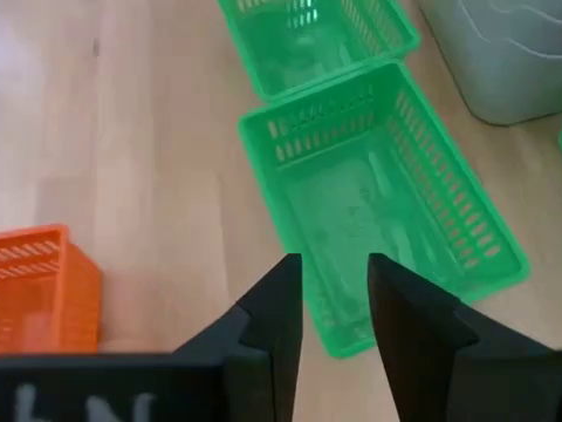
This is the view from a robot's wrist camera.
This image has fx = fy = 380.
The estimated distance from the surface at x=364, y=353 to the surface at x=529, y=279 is 117 millimeters.
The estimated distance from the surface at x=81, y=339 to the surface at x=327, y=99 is 210 millimeters.
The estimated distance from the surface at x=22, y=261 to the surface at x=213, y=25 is 243 millimeters.
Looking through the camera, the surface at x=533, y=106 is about 250 millimeters away.
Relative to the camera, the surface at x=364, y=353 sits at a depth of 231 millimeters.
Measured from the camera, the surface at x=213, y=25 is 344 millimeters away.
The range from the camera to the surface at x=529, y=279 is 234 millimeters.
